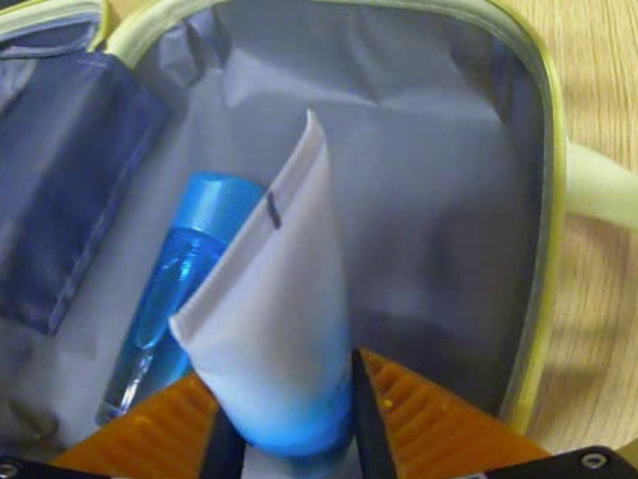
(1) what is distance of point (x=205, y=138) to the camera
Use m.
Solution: Depth: 0.258 meters.
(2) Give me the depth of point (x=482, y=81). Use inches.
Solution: Approximately 7.9 inches.
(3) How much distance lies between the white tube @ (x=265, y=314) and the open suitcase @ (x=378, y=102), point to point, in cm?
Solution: About 17.7 centimeters apart.
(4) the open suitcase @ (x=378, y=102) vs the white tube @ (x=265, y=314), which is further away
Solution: The open suitcase is the farther one.
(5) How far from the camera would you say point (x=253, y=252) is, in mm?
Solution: It's roughly 91 millimeters from the lens.
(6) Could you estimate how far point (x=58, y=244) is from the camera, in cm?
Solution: The depth is 20.8 centimeters.
